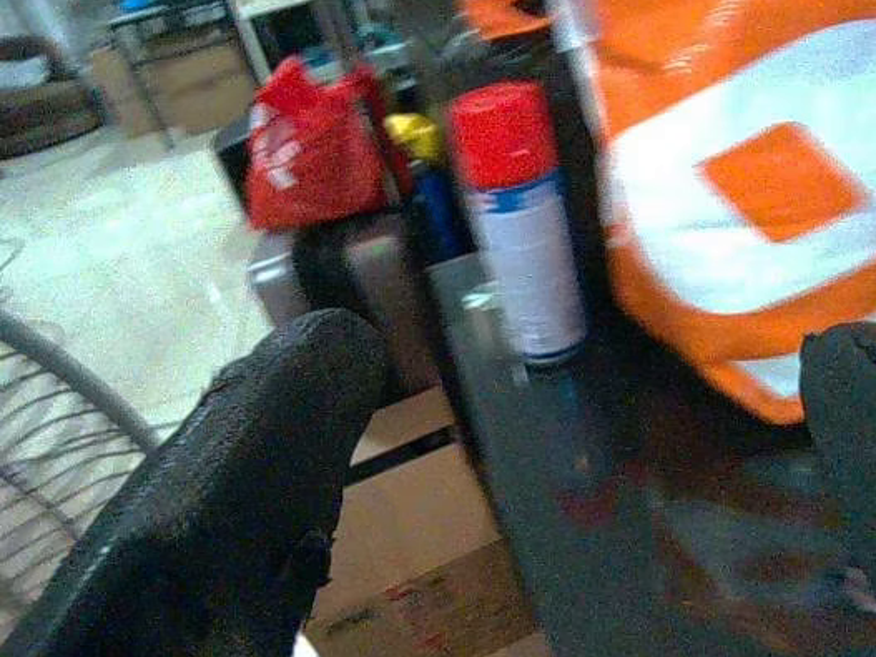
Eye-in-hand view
[request] Does the spray can fit in 3 centimetres of space side to side?
[reply] no
[request] If you measured the spray can with a tape, what would you get along its longest side (centimetres)? Just the number.
[reply] 18.4
[request] please estimate depth for the spray can
(in centimetres) Just the number.
[reply] 36.6
